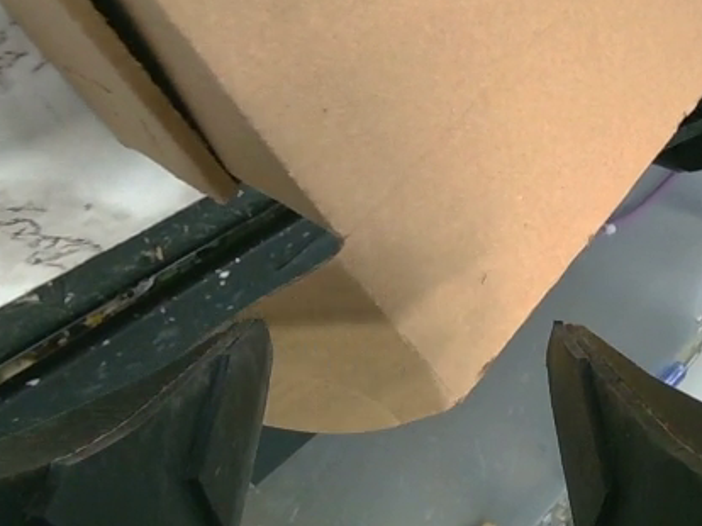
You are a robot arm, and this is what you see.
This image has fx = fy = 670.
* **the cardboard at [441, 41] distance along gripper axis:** 4 cm
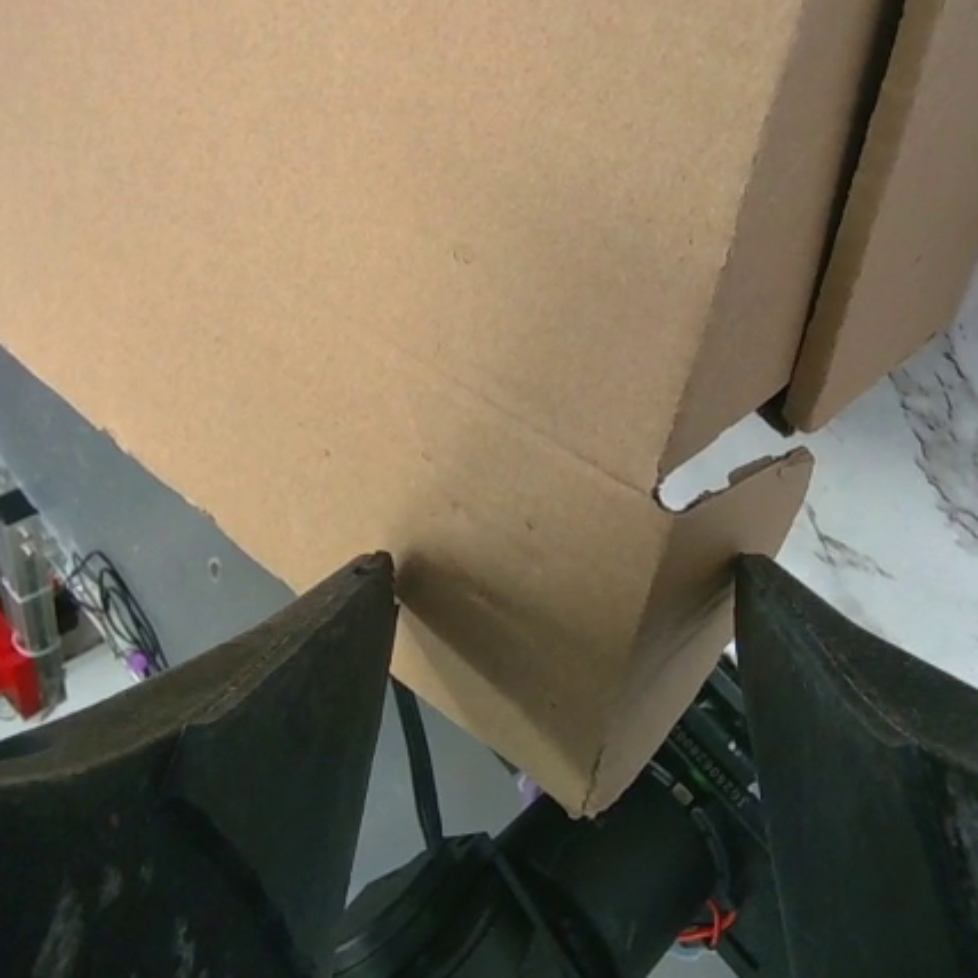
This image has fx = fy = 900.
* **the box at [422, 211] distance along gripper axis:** 2 cm
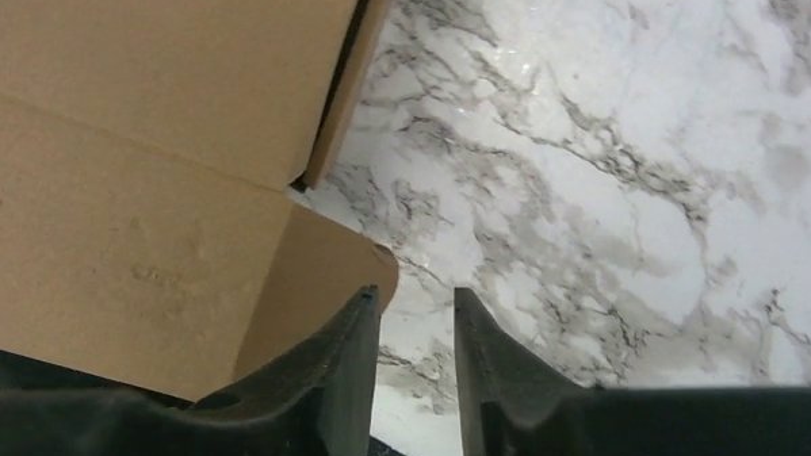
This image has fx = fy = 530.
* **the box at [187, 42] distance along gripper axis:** 4 cm
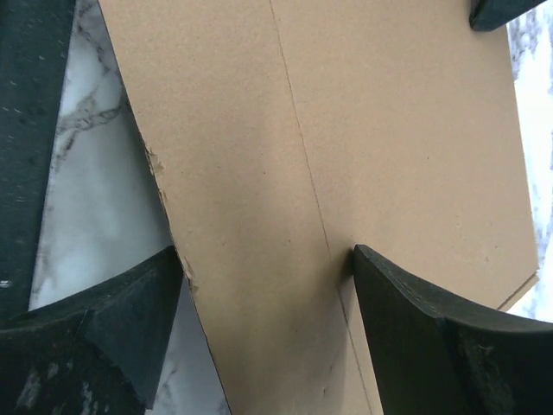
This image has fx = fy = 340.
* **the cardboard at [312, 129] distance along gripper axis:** 3 cm
